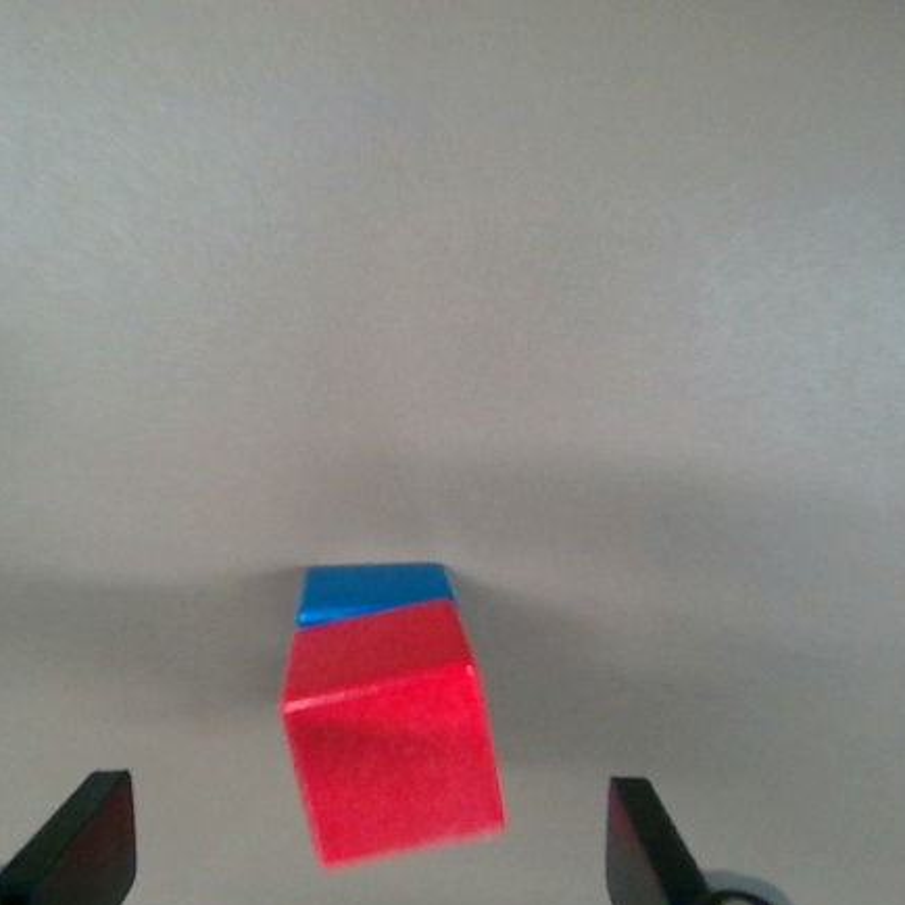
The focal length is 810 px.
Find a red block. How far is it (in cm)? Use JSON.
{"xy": [393, 732], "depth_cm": 19.6}
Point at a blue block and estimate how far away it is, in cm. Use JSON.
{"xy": [370, 593], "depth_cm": 25.9}
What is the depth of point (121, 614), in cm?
28.2
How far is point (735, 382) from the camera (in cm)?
28.5
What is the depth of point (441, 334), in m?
0.272
